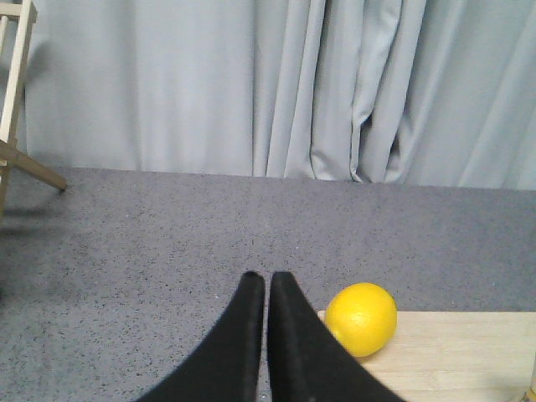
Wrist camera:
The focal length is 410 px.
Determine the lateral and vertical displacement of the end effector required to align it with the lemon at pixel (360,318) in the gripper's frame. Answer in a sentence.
Aligning the claw with the lemon at pixel (360,318) in the gripper's own frame takes 9.4cm to the right and 19.4cm down.
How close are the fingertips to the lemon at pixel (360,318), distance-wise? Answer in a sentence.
Right now, the lemon at pixel (360,318) is 31.9cm from the gripper tips.
